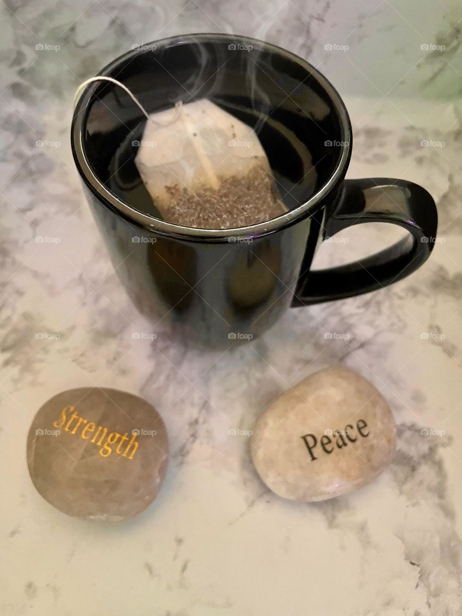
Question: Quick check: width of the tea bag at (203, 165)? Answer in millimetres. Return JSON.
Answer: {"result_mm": 43}

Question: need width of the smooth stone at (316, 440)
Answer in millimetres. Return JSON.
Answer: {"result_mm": 52}

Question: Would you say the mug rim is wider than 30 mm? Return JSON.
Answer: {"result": true}

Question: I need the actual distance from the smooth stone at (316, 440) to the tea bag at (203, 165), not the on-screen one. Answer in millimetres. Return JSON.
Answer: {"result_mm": 103}

